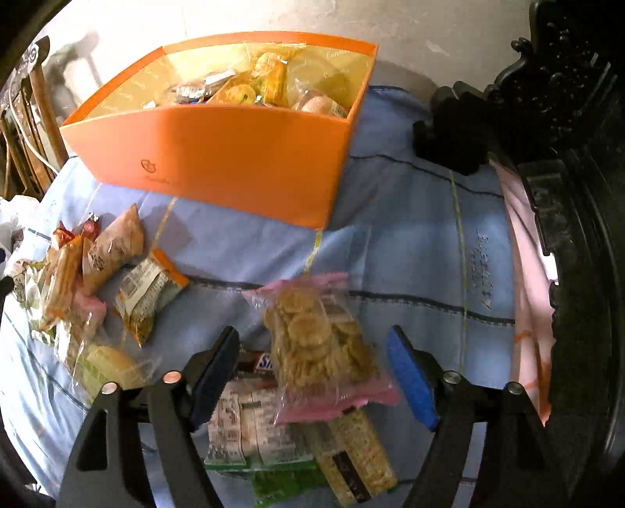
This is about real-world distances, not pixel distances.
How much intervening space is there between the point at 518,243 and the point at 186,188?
0.383 m

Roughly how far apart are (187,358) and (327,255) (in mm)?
144

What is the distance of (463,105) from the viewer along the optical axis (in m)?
0.185

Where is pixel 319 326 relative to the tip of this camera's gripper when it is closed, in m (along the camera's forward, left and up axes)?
(0.016, -0.002, -0.001)

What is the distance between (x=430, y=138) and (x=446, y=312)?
0.684ft

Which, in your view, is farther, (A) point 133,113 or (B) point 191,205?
(B) point 191,205

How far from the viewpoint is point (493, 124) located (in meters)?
0.188

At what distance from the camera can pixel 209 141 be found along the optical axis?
137mm

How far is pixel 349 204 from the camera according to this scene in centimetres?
22.3

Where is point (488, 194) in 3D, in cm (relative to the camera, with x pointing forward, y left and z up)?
(25.0, -23.3, 9.5)

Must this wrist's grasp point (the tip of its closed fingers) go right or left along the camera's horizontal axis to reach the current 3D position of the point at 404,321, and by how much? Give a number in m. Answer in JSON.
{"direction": "right", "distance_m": 0.074}

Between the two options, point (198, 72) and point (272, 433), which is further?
point (198, 72)

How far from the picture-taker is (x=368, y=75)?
0.136m

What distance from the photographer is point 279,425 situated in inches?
4.79

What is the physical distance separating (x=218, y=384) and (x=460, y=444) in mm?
87

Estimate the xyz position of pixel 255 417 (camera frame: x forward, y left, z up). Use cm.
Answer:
(12.6, 3.7, -9.6)

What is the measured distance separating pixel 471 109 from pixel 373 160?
5.48 inches

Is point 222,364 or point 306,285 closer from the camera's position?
point 222,364

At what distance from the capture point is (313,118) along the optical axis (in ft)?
0.357

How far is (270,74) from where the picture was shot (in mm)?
213

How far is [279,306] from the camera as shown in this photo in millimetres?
160

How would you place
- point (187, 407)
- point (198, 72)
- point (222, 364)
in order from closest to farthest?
point (187, 407) < point (222, 364) < point (198, 72)

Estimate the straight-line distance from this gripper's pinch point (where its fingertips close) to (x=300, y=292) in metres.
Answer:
0.042

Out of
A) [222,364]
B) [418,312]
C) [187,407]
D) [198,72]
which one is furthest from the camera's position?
[198,72]

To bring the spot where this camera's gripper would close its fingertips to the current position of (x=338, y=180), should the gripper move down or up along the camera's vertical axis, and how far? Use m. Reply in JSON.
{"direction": "up", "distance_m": 0.093}

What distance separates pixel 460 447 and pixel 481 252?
238mm

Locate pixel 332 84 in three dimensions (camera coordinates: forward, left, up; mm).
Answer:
(253, -25, 241)
